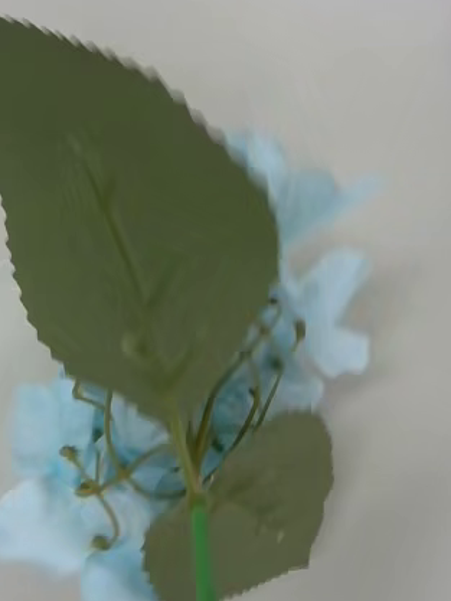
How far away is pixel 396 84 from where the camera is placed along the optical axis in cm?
28.5

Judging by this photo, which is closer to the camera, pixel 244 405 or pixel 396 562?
pixel 244 405

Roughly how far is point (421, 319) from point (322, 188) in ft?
0.269

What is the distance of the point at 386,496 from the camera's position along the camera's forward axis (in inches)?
11.01

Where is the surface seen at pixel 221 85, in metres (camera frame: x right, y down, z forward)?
(-0.002, -0.100, 0.274)

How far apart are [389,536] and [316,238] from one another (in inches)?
6.12

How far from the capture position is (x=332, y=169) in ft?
0.918

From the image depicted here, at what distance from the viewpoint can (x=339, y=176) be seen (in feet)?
0.919

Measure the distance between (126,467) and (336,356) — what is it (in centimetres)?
10.9

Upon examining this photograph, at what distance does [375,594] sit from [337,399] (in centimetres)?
10.4

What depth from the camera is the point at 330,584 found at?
275 millimetres

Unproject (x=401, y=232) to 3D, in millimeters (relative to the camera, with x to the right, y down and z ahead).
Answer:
(86, -33, 284)

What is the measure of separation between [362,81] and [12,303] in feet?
0.646

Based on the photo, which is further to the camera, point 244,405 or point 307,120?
point 307,120

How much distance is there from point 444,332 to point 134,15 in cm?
21.2

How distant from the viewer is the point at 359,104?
282mm

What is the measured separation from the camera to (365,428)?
279mm

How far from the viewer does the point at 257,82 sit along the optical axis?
0.276 metres

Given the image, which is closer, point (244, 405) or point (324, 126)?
point (244, 405)

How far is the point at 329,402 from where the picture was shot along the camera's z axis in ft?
0.906

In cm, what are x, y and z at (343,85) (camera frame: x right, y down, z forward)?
(5.7, -10.3, 28.2)
